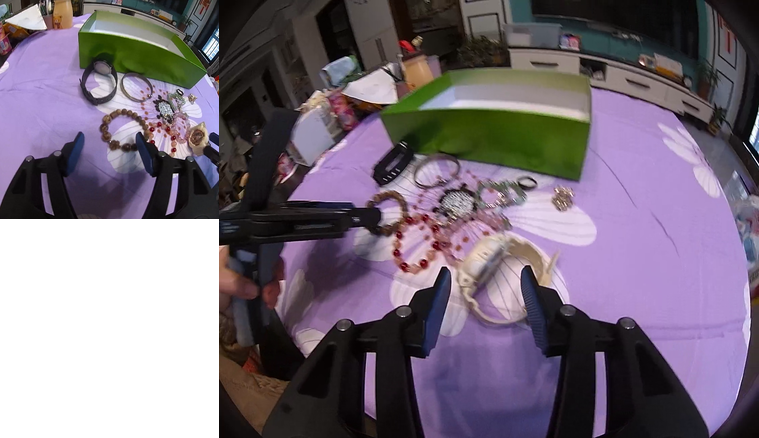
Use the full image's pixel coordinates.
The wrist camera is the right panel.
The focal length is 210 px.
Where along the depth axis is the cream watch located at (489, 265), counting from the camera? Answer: 13.2 cm
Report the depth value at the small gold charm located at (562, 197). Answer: 19.0 cm
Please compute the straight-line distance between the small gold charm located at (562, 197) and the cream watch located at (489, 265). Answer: 10.6 cm
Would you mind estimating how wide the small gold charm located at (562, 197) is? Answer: 2.2 cm
